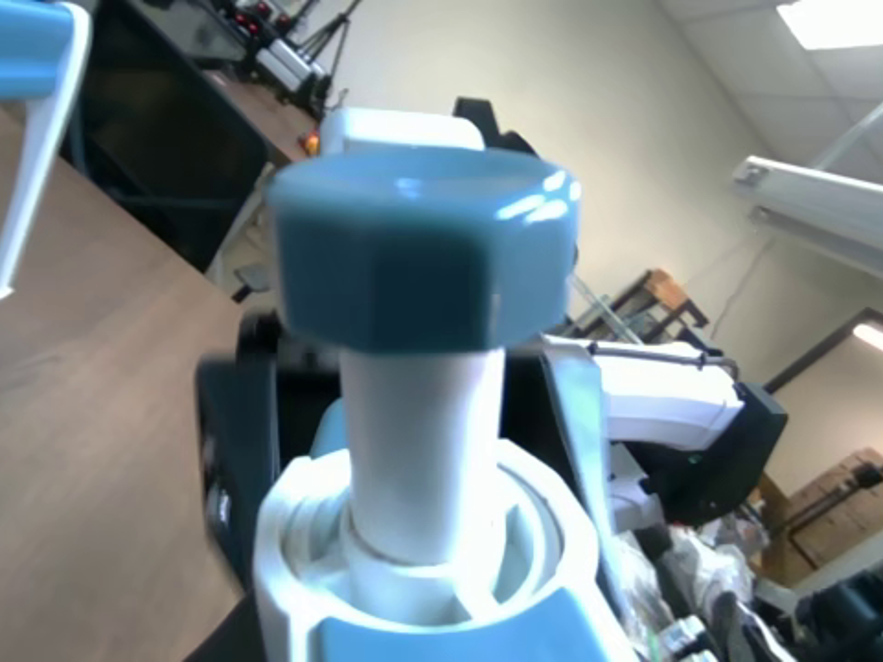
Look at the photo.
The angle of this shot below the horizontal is 13°.
